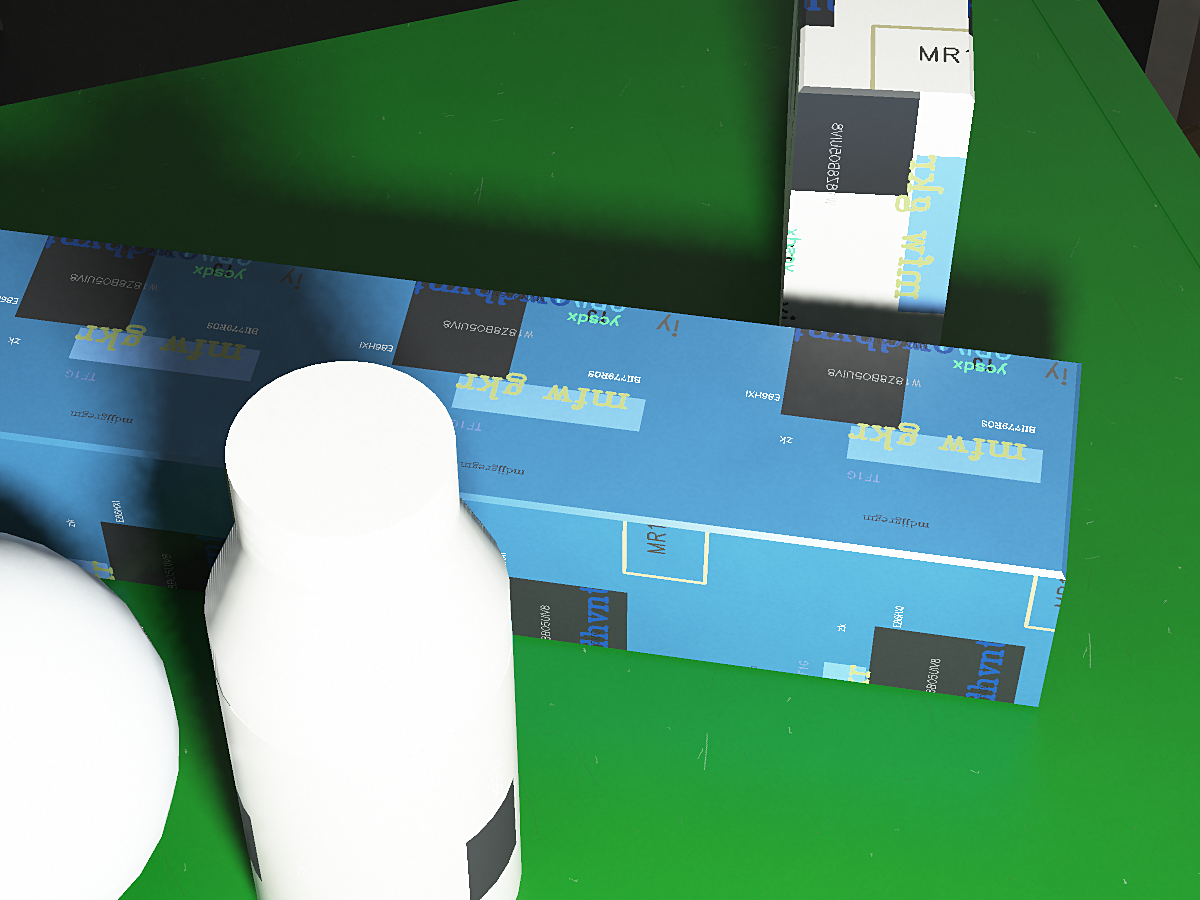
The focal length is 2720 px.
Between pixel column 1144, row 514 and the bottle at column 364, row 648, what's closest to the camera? The bottle at column 364, row 648 is in front.
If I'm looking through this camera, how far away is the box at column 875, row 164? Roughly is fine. Approximately 46 cm.
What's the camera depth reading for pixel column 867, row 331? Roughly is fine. Looks like 49 cm.
